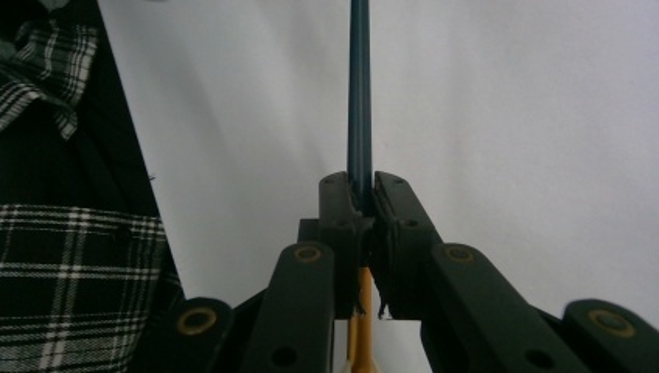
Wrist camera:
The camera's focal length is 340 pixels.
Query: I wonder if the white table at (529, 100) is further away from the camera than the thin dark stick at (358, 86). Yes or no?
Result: Yes
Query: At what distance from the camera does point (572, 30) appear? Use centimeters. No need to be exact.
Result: 17 centimeters
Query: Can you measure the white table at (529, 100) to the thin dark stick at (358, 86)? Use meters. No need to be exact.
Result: 0.12 meters
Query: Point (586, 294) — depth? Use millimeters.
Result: 154 millimeters
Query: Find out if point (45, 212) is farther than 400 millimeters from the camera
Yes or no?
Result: No
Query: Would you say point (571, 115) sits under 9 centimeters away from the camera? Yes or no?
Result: No
